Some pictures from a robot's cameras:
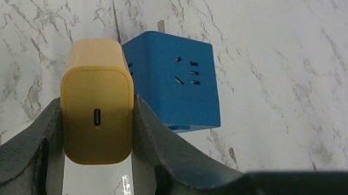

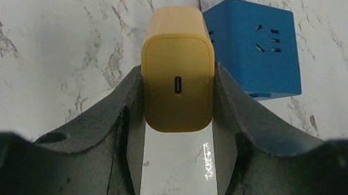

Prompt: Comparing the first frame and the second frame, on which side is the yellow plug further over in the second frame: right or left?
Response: right

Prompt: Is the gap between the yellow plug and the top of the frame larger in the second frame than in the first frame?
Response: no

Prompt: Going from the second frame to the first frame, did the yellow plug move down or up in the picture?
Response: down

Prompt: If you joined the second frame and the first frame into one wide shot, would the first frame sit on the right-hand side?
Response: yes

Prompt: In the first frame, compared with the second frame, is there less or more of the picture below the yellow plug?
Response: less

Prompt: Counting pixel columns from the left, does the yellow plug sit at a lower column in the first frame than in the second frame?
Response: yes

